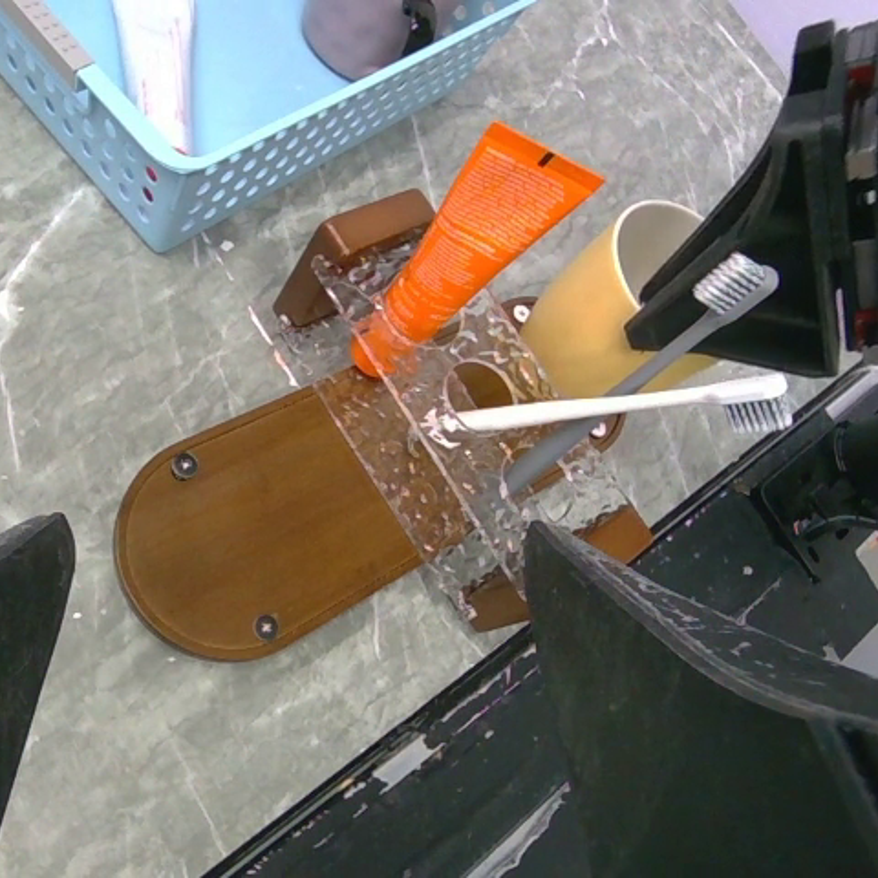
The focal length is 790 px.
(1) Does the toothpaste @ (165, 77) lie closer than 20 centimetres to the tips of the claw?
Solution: no
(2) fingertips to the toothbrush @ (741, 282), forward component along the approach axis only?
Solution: Estimated 0.145 metres.
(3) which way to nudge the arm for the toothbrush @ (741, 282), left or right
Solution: right
